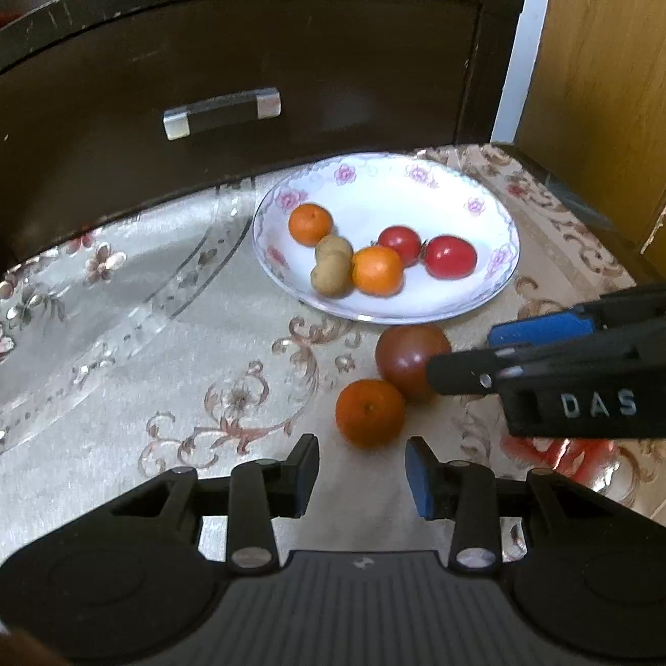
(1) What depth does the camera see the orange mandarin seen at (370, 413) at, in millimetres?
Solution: Around 182 millimetres.
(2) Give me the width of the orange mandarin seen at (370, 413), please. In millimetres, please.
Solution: It measures about 35 millimetres.
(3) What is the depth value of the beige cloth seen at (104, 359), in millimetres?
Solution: That's 213 millimetres.
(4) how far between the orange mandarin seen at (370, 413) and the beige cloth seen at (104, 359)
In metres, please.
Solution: Best guess: 0.180 metres.
